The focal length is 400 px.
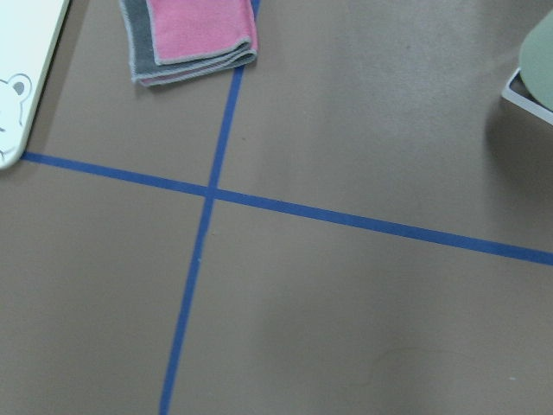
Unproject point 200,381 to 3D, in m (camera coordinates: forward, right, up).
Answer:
(0.366, -0.070, -0.161)

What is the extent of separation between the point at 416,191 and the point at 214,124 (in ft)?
0.661

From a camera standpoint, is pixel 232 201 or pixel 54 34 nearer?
pixel 232 201

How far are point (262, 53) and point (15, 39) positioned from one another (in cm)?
29.3

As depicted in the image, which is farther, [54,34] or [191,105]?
[54,34]

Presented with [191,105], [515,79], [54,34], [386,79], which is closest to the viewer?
[515,79]

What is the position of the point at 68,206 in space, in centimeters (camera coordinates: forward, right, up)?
(41.6, -21.7, 0.0)

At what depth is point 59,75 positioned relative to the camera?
439mm

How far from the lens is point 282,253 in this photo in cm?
36.6

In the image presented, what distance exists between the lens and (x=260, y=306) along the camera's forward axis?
0.364 metres

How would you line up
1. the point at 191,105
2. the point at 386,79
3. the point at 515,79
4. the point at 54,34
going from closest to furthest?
the point at 515,79 < the point at 386,79 < the point at 191,105 < the point at 54,34

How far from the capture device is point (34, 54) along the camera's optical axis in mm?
444

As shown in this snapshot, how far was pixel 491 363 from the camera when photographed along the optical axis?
32.0 cm

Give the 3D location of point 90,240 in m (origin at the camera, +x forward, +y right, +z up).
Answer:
(0.405, -0.190, -0.035)

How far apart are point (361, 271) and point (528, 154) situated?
0.171 metres

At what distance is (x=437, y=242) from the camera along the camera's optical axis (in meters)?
0.340

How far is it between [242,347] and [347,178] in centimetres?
18.1

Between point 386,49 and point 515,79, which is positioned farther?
point 386,49

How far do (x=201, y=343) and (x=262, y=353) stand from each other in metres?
0.058

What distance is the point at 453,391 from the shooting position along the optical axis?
323mm

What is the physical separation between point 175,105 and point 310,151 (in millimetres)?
147

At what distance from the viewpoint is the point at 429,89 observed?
358 millimetres

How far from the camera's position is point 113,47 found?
430mm
